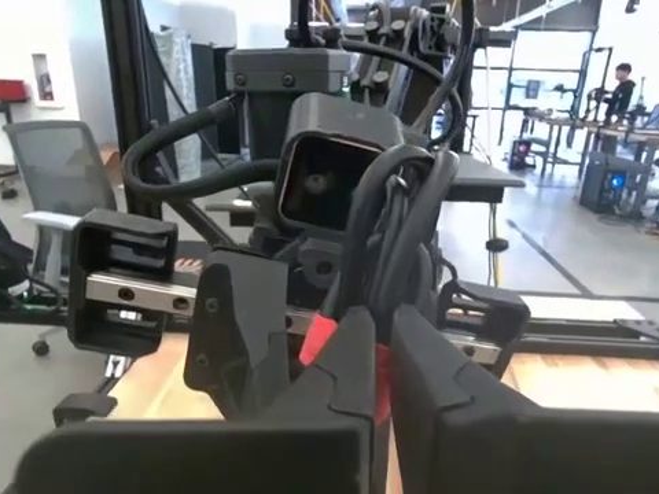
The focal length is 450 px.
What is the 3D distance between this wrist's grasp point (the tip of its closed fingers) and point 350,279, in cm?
1.3

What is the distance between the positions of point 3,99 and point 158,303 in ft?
20.604

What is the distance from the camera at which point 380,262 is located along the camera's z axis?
110 mm

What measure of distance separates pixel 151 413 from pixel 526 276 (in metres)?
3.088

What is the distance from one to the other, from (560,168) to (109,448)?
6.248 metres

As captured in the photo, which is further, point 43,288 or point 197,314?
point 43,288

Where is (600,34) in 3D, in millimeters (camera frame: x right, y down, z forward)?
(3001, -2347, 4855)

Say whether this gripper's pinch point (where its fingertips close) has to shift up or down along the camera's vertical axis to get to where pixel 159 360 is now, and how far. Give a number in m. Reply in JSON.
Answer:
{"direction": "down", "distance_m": 0.129}

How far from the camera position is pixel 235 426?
35 mm

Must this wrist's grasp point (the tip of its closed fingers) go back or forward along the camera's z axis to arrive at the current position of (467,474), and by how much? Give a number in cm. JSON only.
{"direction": "back", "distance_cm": 5.5}

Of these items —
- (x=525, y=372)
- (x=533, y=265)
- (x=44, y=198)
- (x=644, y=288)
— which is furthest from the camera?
(x=533, y=265)

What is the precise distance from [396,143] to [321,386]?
4.71 inches

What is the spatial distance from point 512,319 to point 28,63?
6.226 metres

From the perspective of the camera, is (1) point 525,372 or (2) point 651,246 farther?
(2) point 651,246

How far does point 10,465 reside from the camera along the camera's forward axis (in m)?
1.442

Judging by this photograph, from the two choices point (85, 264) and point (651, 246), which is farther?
point (651, 246)

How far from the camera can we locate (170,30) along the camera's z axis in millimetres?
5213

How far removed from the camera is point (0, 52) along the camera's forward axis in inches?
191.86

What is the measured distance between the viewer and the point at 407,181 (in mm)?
117

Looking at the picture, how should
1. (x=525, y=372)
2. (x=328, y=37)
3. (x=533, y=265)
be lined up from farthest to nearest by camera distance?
1. (x=533, y=265)
2. (x=525, y=372)
3. (x=328, y=37)

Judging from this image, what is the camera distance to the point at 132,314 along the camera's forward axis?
186 millimetres

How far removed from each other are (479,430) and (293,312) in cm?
12.6

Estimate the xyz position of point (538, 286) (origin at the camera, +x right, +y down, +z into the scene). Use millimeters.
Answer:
(1419, 265, 2983)

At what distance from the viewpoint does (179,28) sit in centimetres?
533.8

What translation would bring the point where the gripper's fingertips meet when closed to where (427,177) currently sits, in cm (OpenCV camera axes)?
(1.3, -3.7, 0.5)

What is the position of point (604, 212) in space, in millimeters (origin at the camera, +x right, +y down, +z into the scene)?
(2951, -375, 4701)

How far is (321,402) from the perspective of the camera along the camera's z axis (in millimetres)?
61
